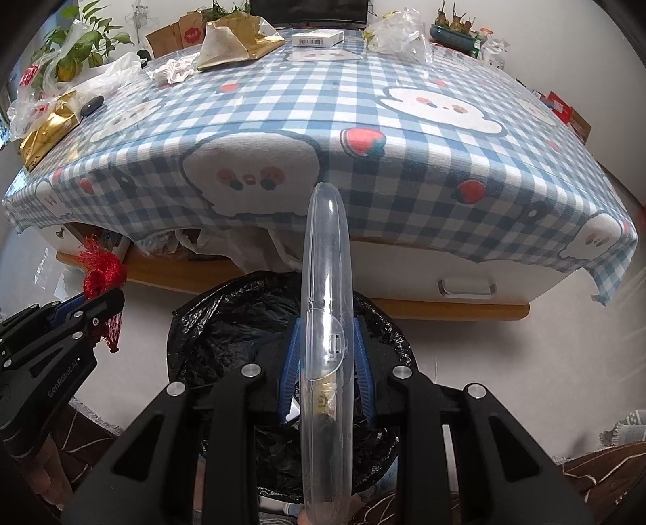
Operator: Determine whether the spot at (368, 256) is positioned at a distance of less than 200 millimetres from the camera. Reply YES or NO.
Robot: NO
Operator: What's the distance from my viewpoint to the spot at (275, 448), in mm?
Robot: 293 millimetres
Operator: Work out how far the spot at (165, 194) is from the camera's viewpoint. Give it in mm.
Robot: 171 millimetres
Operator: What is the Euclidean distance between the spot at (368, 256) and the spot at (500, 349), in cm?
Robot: 51.2 centimetres
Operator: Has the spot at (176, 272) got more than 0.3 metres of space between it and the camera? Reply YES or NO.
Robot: YES
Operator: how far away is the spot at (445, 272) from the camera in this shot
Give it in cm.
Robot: 31.0 centimetres
